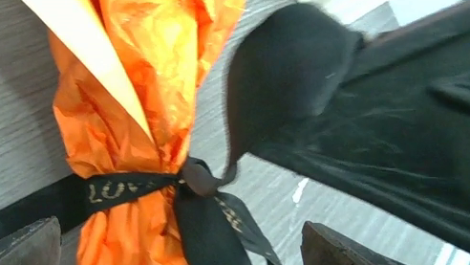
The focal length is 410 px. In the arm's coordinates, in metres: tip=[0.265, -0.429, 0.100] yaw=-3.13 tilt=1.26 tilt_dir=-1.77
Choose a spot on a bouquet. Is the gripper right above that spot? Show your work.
Bouquet: at (150, 66)
Spot straight below the gripper: (178, 232)
Error right in the image ≈ -0.014 m
Error up in the image ≈ 0.063 m
Image right, in the arm's axes = (cos(yaw), sin(yaw)) = (cos(-3.13), sin(-3.13)) = (-1.000, -0.012)
Image up, in the arm's axes = (-sin(yaw), cos(yaw)) = (0.012, -1.000)
Move = error right × image right + error up × image up = -0.014 × (-1.000, -0.012) + 0.063 × (0.012, -1.000) = (0.015, -0.063) m
Goal = tip + move = (0.265, -0.429) + (0.015, -0.063) = (0.280, -0.492) m
Distance to move = √(0.015² + (-0.063)²) = 0.065 m
Lined up (within 0.02 m)? 0.065 ≥ 0.02, so no
